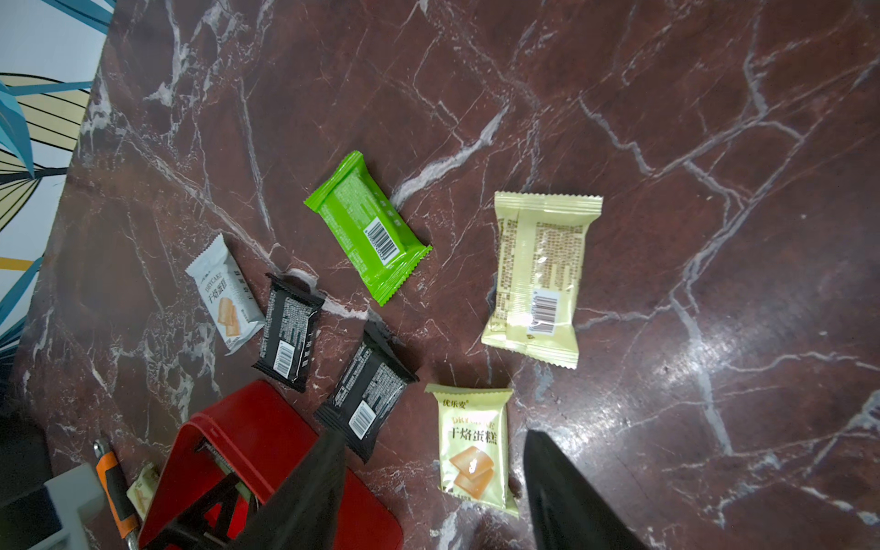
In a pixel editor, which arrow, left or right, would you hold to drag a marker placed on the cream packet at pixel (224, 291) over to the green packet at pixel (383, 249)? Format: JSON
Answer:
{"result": "right"}
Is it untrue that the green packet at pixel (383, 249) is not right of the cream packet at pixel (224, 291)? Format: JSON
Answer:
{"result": "yes"}
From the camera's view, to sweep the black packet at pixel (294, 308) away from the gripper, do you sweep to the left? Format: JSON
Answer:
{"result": "yes"}
